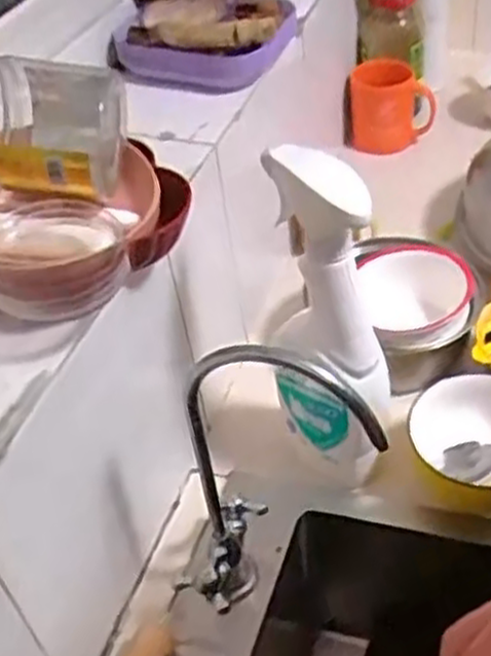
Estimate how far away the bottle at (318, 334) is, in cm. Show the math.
Opposite edges: (310, 148), (343, 481)
True size ≈ 24.5 cm
Size in the image = √((343 - 310)² + (481 - 148)²) = 335 px
Focal length ≈ 800 px
Depth = focal length × true size / size in the image = 800 × 24.5 / 335 = 58.5 cm
